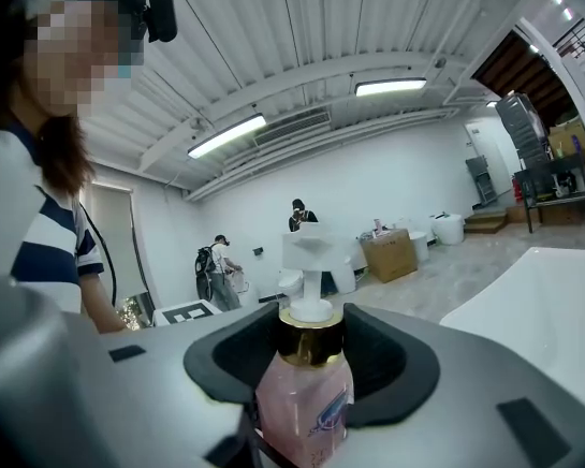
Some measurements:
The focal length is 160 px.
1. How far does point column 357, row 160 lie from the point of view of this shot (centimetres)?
About 274 centimetres from the camera.
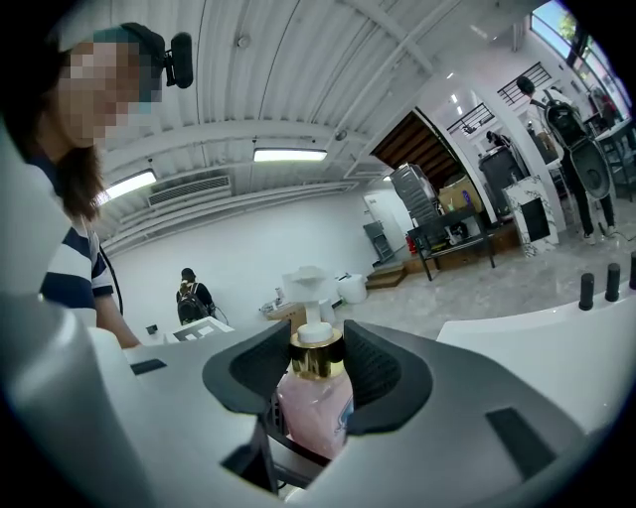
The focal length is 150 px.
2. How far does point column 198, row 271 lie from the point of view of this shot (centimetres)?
About 206 centimetres from the camera.
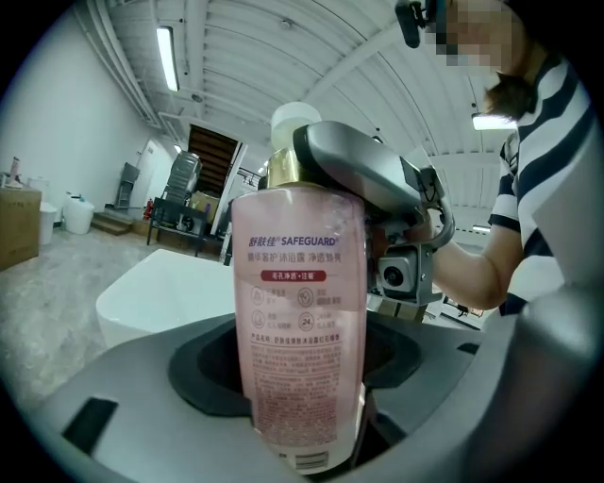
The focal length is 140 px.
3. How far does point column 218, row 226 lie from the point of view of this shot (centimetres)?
About 301 centimetres from the camera.
